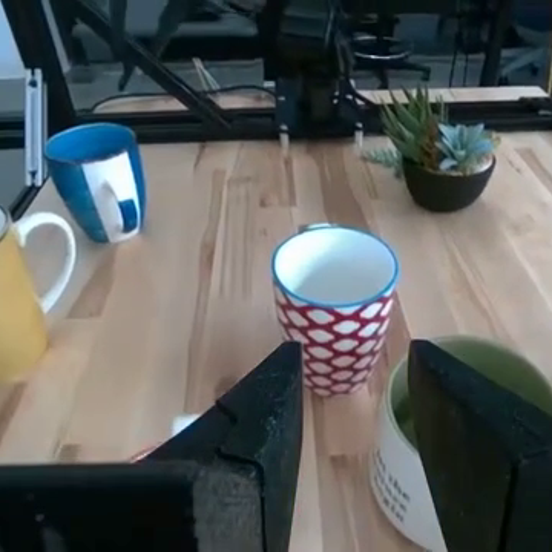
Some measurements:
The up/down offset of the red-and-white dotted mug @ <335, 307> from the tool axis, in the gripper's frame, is 7 cm down.
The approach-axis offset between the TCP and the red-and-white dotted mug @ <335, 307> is 18 cm.
